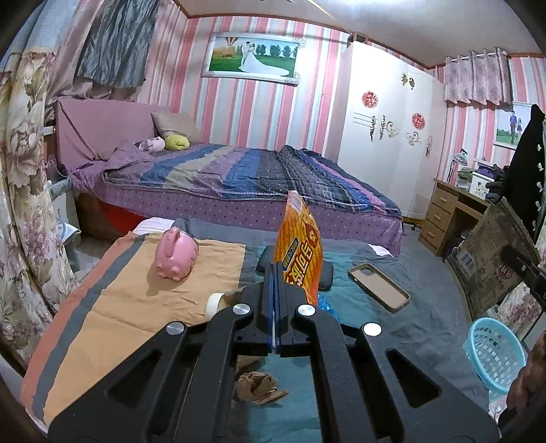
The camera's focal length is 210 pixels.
Comparing the spot at pixel <249, 162> and the spot at pixel <179, 75>, the more distant object is the spot at pixel <179, 75>.
Comparing the spot at pixel <177, 383> and the spot at pixel <257, 152>, the more distant object is the spot at pixel <257, 152>.
Comparing the spot at pixel <367, 192> and the spot at pixel <344, 142>, the more distant object is the spot at pixel <344, 142>.
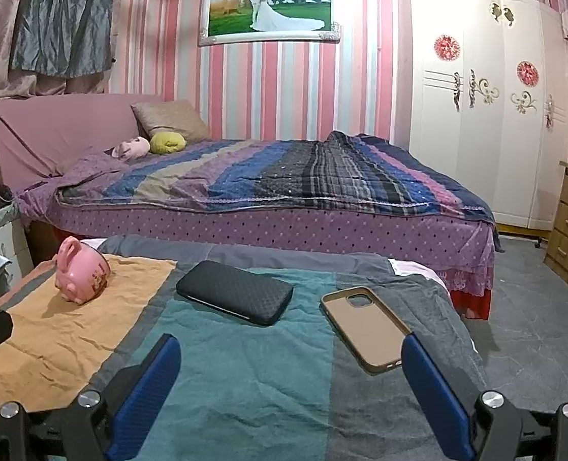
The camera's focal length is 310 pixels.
Comparing the spot at pixel <311, 22> and the spot at pixel <93, 152>, the more distant object is the spot at pixel <311, 22>.
Comparing the spot at pixel <450, 421> and the spot at pixel <276, 124>, the more distant object is the spot at pixel <276, 124>.
Comparing the spot at pixel <292, 405> and the spot at pixel <147, 285>, the more distant object is the spot at pixel <147, 285>.
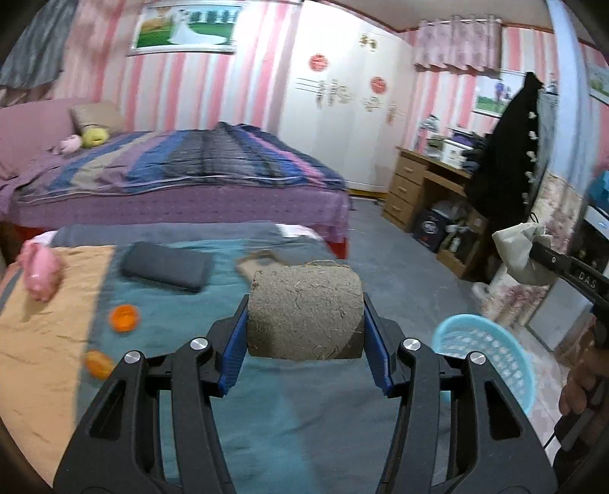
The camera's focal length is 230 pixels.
Comparing the spot at pixel <412, 280> and the spot at pixel <361, 108>, the more distant object is the spot at pixel <361, 108>.
Comparing the spot at pixel <413, 164> and the spot at pixel <210, 350>, the more distant object is the spot at pixel <413, 164>.
Comparing the spot at pixel <443, 128> and the spot at pixel <257, 213>, the more distant object is the spot at pixel <443, 128>.
